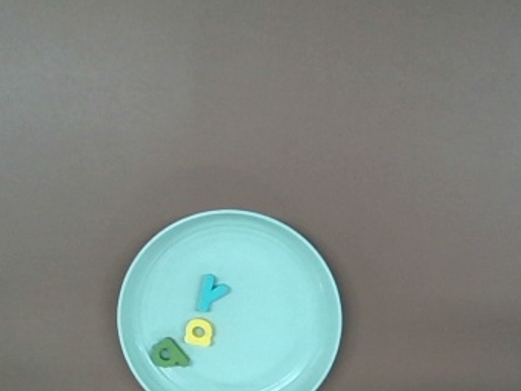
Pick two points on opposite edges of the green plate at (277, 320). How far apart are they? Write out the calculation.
Actual span ≈ 20.0 cm
Opposite edges: (117, 319), (343, 319)
Apparent span = 343 − 117 = 226 px
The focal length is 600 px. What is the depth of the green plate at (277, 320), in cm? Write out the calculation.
Depth = focal length × actual span ÷ apparent span = 600 × 20.0 ÷ 226 = 53.1 cm
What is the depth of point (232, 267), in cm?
53.6
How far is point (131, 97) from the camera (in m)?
0.517
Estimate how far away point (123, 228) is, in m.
0.538
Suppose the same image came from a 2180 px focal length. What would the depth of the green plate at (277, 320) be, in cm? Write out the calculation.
Depth = focal length × actual span ÷ apparent span = 2180 × 20.0 ÷ 226 = 192.9 cm
